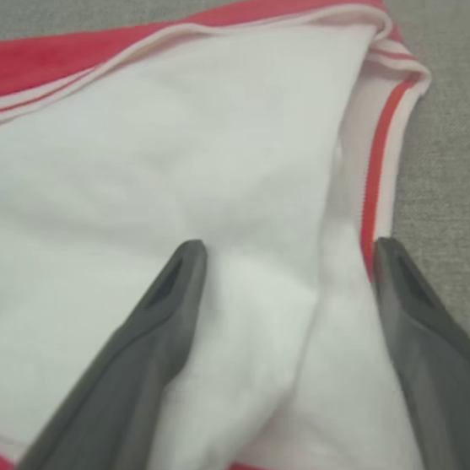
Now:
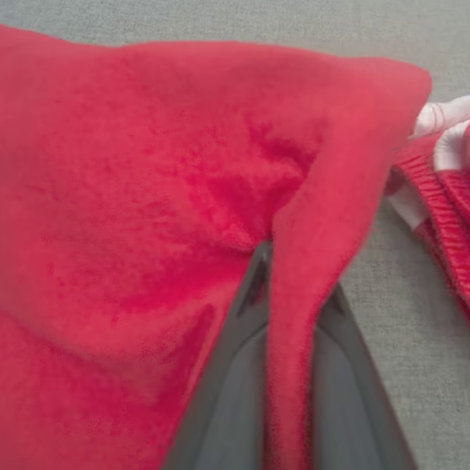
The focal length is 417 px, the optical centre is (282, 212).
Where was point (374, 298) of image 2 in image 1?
out of view
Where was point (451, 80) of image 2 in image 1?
out of view
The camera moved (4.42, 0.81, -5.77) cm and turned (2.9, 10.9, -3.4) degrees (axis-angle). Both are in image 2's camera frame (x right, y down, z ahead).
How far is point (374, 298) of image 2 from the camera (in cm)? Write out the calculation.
Match in image 1: out of view, so can't triangulate
Depth ~ 15.8 cm
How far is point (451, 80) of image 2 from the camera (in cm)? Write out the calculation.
Match in image 1: out of view, so can't triangulate
Depth ~ 23.5 cm
